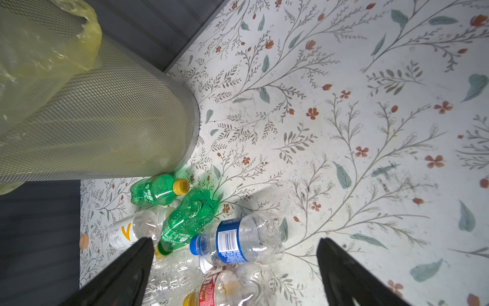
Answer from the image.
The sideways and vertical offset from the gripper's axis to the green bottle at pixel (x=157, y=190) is 15.6 cm to the left and 13.7 cm down.
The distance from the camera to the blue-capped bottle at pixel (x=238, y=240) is 22.9 cm.
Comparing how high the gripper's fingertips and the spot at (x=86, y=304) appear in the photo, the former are higher.
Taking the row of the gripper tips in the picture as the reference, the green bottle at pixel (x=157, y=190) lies above it.
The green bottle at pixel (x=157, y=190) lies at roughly 34.6 cm from the camera.
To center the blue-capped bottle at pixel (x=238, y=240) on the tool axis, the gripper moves 0.5 cm to the right and 11.7 cm down.
